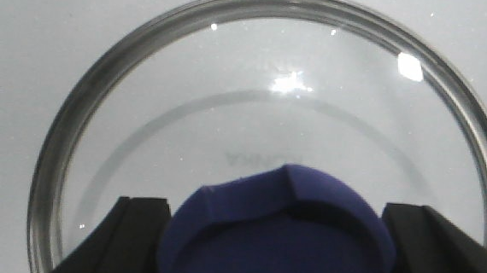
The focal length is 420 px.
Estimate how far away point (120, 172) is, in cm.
18.6
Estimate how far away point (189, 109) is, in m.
0.189
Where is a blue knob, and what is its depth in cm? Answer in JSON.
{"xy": [276, 258], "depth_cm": 8.8}
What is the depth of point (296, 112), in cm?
19.0
